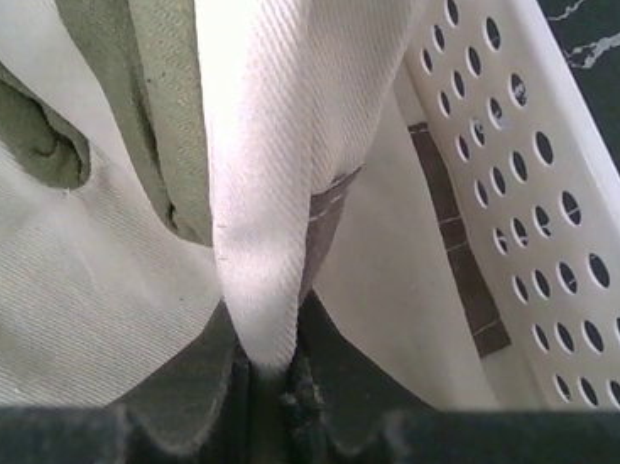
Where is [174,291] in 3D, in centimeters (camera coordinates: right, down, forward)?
(-3.7, 1.6, 18.2)

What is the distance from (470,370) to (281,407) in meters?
0.129

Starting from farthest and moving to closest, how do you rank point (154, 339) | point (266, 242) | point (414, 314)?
point (414, 314)
point (154, 339)
point (266, 242)

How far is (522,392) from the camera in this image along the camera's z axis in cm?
21.2

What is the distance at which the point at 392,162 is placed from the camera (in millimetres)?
220

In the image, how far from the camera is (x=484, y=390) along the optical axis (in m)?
0.213

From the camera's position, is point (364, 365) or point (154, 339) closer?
point (364, 365)

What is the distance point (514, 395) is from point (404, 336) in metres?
0.039

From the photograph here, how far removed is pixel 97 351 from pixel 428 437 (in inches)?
6.51

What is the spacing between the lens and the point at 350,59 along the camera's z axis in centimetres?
9.8

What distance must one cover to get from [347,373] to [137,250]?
109 mm

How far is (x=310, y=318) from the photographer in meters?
0.118

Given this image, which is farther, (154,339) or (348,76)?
(154,339)

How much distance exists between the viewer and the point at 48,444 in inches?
1.27

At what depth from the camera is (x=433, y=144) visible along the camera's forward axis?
0.225 meters

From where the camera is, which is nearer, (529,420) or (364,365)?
(529,420)

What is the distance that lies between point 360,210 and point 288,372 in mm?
119

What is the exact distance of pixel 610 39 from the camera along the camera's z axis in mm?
231

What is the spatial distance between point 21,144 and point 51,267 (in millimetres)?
37

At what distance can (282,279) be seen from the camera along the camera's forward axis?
0.304 feet

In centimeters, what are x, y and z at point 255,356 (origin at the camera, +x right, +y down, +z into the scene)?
(-0.8, 1.9, 9.9)

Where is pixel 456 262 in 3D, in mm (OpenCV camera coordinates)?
(48, 10, 222)

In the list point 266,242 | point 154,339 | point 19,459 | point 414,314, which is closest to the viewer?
point 19,459
